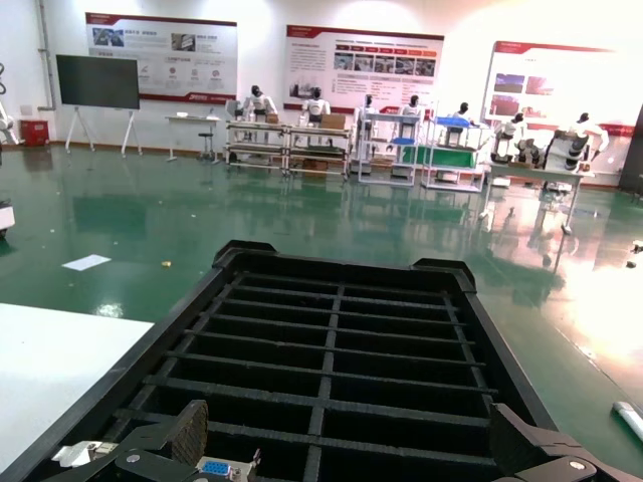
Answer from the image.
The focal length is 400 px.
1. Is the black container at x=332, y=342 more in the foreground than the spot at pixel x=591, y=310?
yes
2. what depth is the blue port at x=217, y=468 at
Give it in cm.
approximately 22.2 cm
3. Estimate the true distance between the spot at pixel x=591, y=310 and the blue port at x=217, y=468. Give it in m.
approximately 3.016 m
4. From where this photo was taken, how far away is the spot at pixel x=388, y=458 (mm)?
approximately 272 mm
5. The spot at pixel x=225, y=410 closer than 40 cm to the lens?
yes
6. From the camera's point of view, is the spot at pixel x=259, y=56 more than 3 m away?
yes
